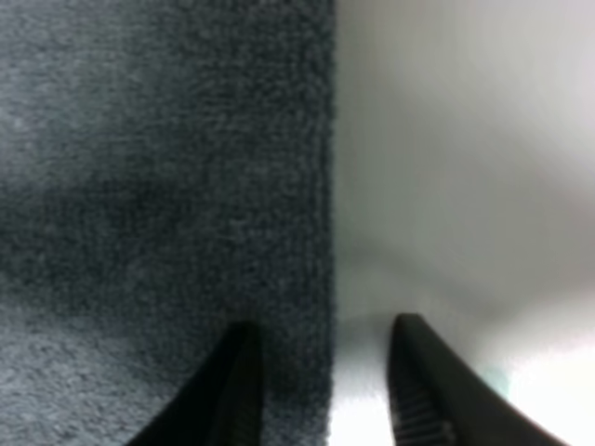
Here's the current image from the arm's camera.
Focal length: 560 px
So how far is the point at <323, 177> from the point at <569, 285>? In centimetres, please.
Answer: Looks like 5.1 centimetres.
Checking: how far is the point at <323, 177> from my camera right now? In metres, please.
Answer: 0.108 metres.
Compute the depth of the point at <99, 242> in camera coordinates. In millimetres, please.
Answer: 115 millimetres, roughly.
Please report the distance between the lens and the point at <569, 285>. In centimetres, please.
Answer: Around 10.9 centimetres.
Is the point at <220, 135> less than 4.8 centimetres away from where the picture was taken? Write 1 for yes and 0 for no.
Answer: 0
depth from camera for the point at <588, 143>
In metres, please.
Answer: Somewhere near 0.102 metres.
